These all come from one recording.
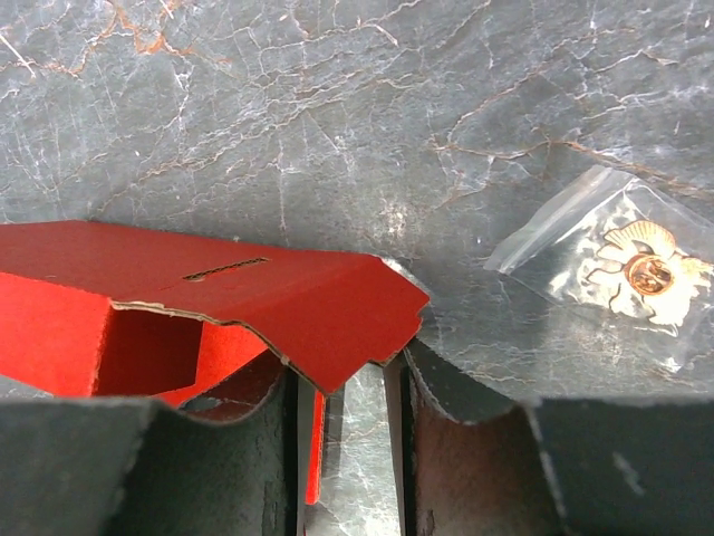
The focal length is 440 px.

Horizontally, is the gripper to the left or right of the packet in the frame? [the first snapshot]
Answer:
Left
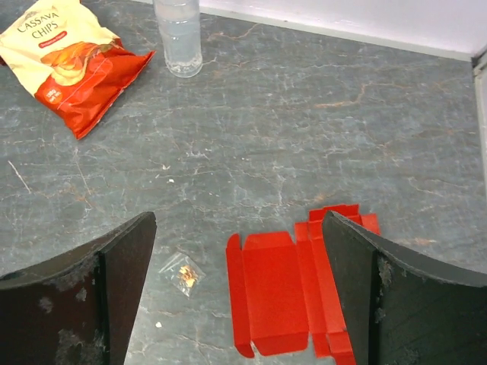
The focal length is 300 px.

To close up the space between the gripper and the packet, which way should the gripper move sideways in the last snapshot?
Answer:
Left
